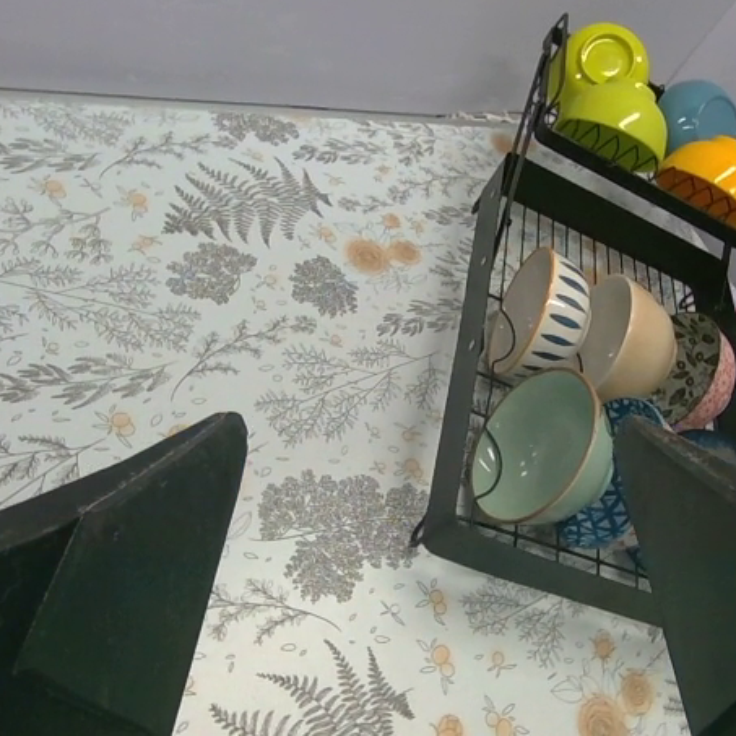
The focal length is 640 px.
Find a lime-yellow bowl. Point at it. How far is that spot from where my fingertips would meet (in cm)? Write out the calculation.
Where the fingertips would meet: pixel (429, 429), depth ≈ 14.9 cm
Lime-yellow bowl: pixel (613, 119), depth ≈ 56.7 cm
Ahead = object depth − fingertip depth = 56.7 − 14.9 = 41.8 cm
Right of the fingertips ≈ 16.0 cm
Down from the fingertips ≈ -22.6 cm
Distance = √(ahead² + right² + down²) = √(41.8² + 16.0² + (-22.6)²) = 50.1 cm
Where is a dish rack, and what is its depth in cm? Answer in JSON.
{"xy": [530, 207], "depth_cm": 67.5}
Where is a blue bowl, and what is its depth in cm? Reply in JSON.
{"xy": [699, 111], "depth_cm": 67.4}
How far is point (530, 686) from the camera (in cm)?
42.7
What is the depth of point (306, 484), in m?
0.44
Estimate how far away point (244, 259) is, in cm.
51.5
